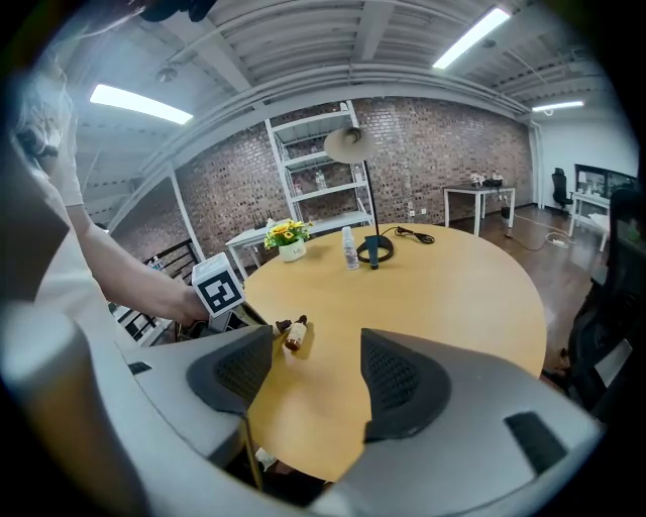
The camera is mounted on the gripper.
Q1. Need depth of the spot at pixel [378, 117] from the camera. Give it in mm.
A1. Depth: 1859 mm.

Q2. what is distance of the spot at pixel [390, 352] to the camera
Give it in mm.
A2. 64 mm from the camera.

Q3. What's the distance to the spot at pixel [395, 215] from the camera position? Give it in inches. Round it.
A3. The camera is 96 in from the spot at pixel [395, 215].

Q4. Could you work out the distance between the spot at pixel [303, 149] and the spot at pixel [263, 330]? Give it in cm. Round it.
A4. Roughly 259 cm.

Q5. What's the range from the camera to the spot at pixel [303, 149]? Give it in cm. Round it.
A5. Its depth is about 208 cm.

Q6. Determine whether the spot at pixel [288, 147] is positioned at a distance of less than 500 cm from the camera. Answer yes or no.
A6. yes

